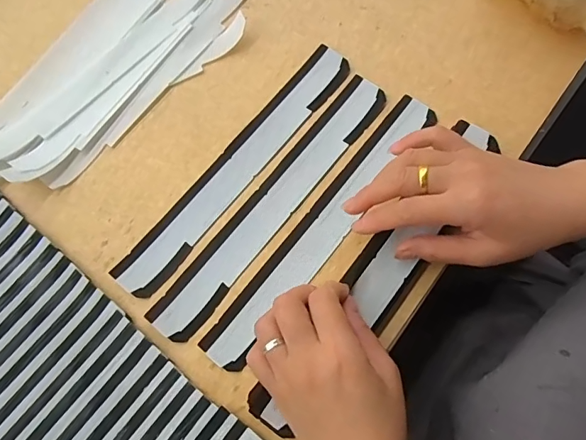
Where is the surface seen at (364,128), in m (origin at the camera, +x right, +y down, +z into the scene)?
(0.059, -0.077, 0.355)

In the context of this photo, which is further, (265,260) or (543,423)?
(265,260)

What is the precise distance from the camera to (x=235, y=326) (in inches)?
12.46

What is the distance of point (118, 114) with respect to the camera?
36.2 cm

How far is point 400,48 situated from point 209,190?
207mm

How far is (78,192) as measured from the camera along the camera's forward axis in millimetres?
347

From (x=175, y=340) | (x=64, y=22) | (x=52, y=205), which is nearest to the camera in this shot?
(x=175, y=340)

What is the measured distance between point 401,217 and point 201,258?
155 mm

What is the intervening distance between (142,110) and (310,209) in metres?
0.169

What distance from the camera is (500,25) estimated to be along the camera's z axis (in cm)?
37.4

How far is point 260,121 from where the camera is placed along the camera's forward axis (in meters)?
0.360

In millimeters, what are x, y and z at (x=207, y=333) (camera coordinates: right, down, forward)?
(-63, 84, 313)

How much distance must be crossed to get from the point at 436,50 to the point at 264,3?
0.523ft

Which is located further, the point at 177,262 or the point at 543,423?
the point at 177,262

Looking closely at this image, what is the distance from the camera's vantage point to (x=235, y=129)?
1.171ft

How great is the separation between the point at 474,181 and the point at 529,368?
0.109 metres

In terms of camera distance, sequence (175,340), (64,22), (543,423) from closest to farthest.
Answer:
1. (543,423)
2. (175,340)
3. (64,22)

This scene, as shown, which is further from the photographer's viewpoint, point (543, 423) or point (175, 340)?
point (175, 340)

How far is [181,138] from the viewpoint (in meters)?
0.359

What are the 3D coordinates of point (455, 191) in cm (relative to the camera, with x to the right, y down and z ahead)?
(9.9, -1.8, 26.1)

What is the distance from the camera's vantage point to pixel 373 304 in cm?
29.5

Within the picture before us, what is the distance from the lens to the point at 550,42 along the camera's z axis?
366 mm

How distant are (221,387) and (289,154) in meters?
0.187
